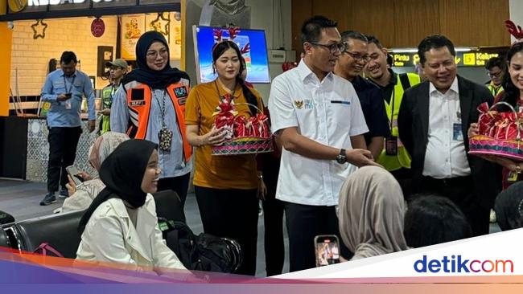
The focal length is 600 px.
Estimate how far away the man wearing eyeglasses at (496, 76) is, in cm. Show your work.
Opposite edges: (494, 56), (494, 96)
Actual size ~ 36.2 cm
Apparent size = 96 - 56 = 40 px
Depth = focal length * actual size / apparent size = 600 * 36.2 / 40 = 543.0 cm
